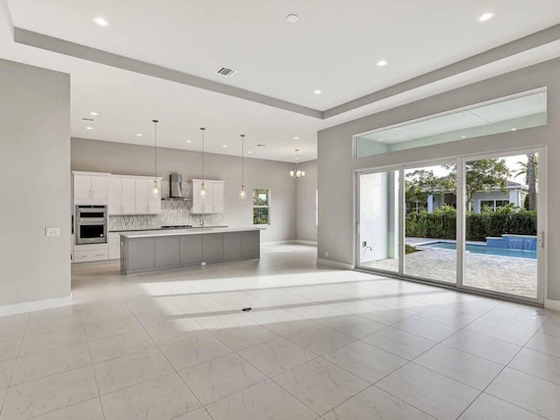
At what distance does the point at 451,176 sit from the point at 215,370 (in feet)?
15.9

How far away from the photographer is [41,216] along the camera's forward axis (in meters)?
4.19

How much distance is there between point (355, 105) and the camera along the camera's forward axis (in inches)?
235

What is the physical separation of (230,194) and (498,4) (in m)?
8.86

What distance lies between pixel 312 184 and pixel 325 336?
9.02 metres

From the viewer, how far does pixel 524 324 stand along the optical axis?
359 centimetres

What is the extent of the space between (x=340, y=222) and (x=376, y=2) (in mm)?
4671

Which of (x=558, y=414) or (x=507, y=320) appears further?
(x=507, y=320)

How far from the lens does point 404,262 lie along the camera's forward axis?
19.7ft

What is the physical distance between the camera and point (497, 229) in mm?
4734

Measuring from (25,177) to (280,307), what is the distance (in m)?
3.83

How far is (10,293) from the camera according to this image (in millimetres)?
4003

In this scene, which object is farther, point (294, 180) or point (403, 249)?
point (294, 180)

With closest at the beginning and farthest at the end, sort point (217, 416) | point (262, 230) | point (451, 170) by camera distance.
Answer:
point (217, 416) < point (451, 170) < point (262, 230)

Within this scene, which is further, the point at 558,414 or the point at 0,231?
the point at 0,231

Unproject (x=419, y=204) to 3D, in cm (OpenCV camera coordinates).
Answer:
(265, -11, 577)

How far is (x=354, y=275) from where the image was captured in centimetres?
622

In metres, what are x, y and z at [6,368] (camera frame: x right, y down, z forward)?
(-2.35, 1.36, 2.65)

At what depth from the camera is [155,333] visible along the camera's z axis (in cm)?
337

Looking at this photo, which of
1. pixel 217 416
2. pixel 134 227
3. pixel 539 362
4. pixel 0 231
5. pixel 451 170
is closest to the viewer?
pixel 217 416

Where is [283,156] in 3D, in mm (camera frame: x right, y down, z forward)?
(147, -1956, 11289)

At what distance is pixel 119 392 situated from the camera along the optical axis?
2.28m

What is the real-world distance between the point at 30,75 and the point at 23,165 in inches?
48.0
